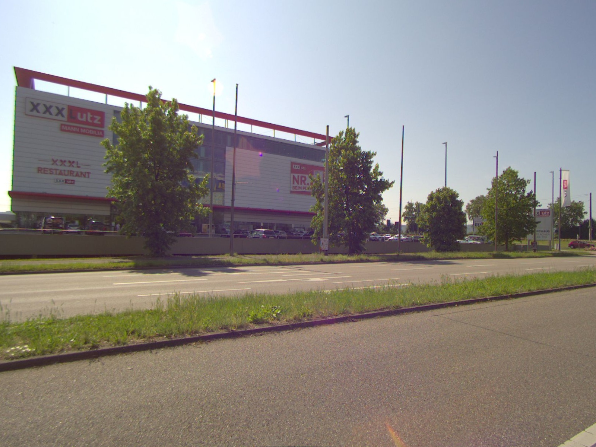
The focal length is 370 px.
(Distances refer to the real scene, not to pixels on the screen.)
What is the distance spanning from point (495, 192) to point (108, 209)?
223 ft

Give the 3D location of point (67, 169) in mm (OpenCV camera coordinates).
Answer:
(-43612, -9835, 69185)

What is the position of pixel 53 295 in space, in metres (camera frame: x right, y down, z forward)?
(-5.51, 1.55, 8.22)

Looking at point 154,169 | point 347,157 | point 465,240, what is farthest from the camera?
point 465,240

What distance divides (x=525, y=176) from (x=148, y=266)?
45.7 metres

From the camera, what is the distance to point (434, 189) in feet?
128

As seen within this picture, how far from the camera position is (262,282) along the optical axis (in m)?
10.7

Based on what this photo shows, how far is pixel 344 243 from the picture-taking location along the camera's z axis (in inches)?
1292

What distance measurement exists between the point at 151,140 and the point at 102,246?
29.3 feet

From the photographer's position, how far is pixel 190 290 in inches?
373

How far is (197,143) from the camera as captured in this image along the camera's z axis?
2290 centimetres

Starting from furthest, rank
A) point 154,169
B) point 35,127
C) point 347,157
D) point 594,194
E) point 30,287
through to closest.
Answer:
point 35,127
point 594,194
point 347,157
point 154,169
point 30,287

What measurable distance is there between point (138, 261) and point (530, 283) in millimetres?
15390

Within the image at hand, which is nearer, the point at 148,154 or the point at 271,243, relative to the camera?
the point at 148,154

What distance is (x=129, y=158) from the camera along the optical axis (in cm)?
2103

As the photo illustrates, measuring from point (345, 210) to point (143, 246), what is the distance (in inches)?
603

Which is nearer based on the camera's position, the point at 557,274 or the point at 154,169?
the point at 557,274

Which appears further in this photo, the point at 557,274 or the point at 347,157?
the point at 347,157

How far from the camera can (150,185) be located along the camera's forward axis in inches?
829

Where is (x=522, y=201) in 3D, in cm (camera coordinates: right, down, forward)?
(2712, -253, 4450)

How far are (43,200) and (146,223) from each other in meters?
59.0

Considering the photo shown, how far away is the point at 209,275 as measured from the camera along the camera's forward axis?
1288 cm

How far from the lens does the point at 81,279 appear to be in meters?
11.3
